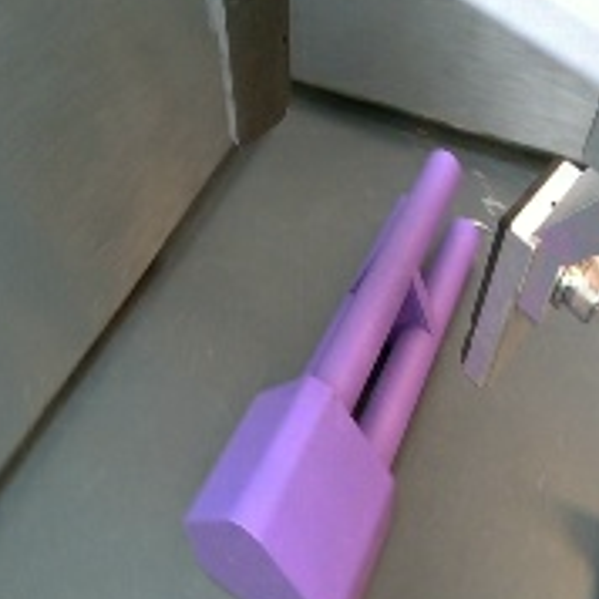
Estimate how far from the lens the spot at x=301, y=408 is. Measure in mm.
Approximately 152 mm.

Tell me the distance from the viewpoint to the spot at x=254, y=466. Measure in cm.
Looks like 14.5 cm.

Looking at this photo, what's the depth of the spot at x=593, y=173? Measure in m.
About 0.098 m from the camera.

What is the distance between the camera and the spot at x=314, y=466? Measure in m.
It's roughly 0.146 m from the lens.

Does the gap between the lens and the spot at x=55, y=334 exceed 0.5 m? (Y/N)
N

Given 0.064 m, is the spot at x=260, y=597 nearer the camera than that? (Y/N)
N

